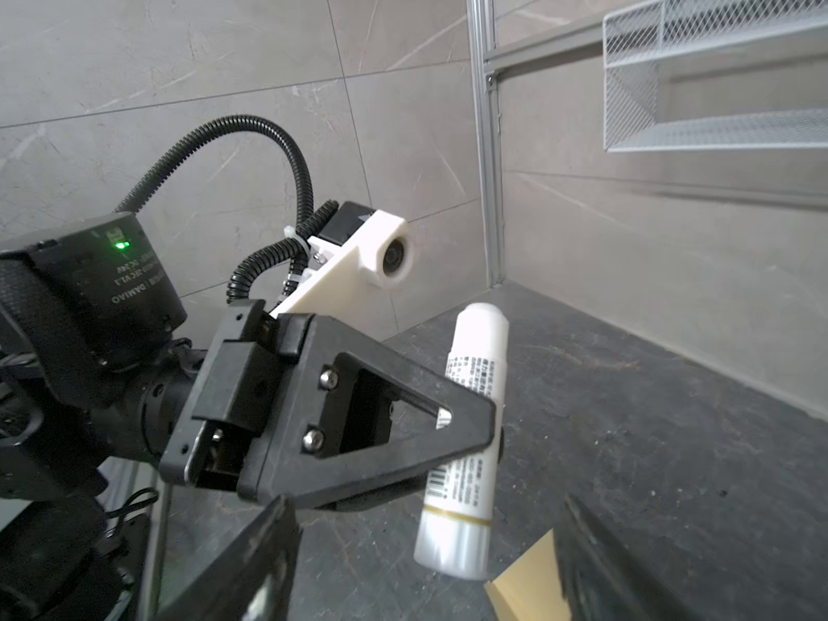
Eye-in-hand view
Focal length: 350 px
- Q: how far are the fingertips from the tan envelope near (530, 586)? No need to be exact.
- 12 inches
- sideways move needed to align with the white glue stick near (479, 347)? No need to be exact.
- right: 1 inch
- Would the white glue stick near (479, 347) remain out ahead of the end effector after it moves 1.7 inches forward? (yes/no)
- yes
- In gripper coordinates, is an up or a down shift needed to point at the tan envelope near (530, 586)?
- down
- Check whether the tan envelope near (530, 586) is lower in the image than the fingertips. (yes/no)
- yes
